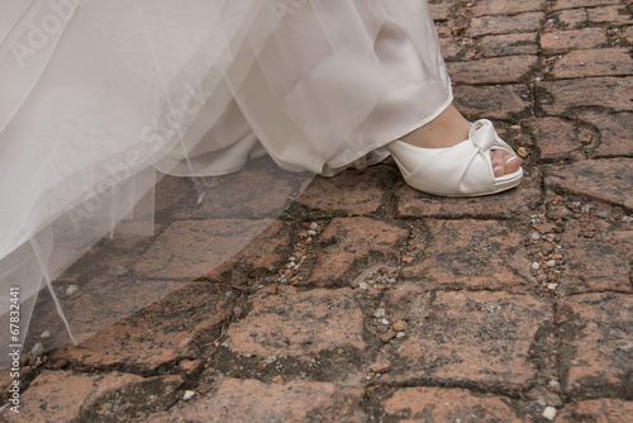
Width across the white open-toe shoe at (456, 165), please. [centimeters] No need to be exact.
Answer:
9 cm
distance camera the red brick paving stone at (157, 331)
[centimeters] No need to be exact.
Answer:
102 cm
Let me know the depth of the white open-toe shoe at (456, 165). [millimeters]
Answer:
1144 mm
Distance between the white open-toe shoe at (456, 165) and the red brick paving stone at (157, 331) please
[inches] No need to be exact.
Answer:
16 in
